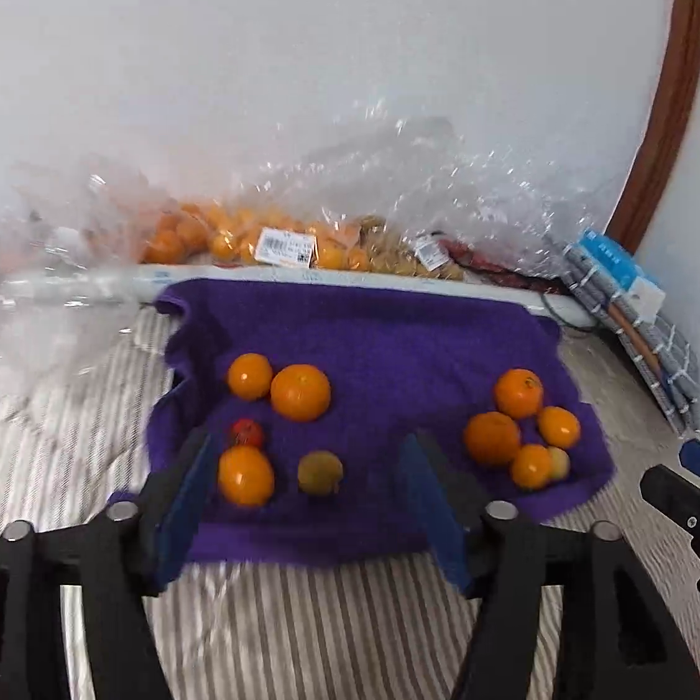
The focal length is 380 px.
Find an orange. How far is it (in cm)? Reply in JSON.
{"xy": [302, 390], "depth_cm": 24.9}
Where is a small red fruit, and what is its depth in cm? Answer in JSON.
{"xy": [247, 432], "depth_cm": 23.0}
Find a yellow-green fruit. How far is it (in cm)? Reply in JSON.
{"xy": [319, 471], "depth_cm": 21.5}
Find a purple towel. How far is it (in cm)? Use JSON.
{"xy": [405, 362], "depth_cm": 31.7}
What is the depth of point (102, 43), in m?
0.271
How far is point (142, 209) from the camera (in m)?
0.309
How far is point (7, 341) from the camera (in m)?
0.270
